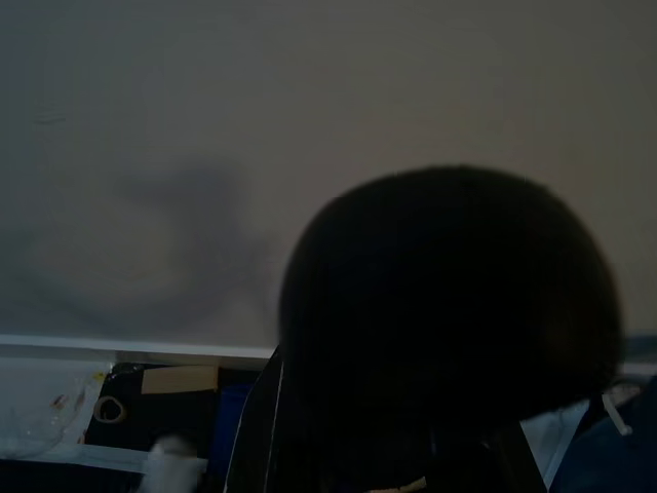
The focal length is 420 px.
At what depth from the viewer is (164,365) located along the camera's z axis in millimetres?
648

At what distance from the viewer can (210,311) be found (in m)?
0.501

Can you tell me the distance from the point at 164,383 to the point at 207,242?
14.53 inches

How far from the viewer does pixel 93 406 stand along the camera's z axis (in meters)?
0.630

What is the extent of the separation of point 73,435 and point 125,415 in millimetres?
77

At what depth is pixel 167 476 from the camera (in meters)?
0.586

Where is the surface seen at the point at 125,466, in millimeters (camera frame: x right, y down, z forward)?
(-289, 323, 595)

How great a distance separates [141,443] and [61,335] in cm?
19.6

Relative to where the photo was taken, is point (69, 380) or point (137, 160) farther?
point (69, 380)

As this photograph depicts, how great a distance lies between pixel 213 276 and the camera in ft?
1.404

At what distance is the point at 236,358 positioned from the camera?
2.012 feet

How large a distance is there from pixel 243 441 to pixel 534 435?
1.990 ft

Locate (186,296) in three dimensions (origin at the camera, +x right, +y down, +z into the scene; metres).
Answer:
(-0.159, 0.061, 0.470)

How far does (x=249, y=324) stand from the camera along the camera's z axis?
0.524m

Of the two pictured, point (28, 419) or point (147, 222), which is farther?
point (28, 419)

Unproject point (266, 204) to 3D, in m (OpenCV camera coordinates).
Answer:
(-0.047, -0.029, 0.325)

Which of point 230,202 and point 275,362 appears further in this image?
point 230,202

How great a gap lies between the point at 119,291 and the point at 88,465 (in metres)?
0.318

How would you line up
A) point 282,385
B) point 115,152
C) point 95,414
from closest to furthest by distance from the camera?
point 282,385 → point 115,152 → point 95,414

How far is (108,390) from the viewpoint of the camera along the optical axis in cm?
63.9

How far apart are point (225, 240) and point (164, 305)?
177 mm

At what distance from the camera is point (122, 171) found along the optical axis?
30.2 centimetres

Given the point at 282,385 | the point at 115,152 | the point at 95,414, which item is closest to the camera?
the point at 282,385
